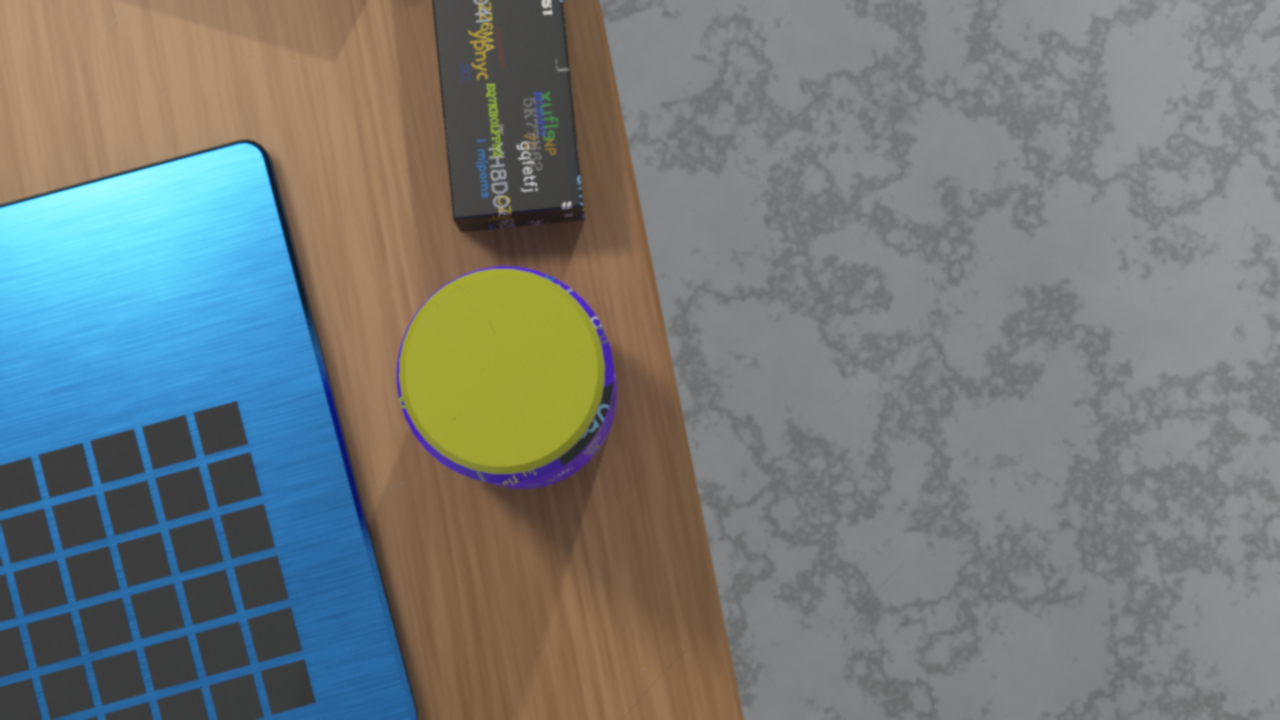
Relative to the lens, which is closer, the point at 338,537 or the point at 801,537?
the point at 338,537

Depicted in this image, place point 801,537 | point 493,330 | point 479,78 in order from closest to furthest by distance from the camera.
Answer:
1. point 493,330
2. point 479,78
3. point 801,537

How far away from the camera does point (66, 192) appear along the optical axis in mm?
832

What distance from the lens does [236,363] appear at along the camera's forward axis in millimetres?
827

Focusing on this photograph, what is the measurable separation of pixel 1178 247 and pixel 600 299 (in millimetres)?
918

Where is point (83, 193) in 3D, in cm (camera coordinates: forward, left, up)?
(83.2, 20.0, 6.0)

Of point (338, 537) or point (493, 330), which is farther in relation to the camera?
point (338, 537)

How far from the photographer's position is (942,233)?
1.67 metres

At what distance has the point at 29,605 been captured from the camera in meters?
0.82

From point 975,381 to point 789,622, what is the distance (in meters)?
0.22

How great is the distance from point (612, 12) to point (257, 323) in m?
0.89

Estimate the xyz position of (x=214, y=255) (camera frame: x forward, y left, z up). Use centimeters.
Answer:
(83.0, 15.3, 3.8)

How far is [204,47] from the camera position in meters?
0.85

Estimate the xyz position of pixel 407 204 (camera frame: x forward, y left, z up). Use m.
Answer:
(0.844, 0.085, 0.057)

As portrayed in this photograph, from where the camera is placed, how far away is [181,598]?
2.695 feet

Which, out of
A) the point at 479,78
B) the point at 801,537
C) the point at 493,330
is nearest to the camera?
the point at 493,330

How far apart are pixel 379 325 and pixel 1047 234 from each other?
3.001 ft

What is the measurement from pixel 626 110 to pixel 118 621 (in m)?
0.91

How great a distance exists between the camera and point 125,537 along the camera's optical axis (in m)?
0.82

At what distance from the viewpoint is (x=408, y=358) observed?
0.70 meters

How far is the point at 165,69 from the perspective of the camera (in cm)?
84.7
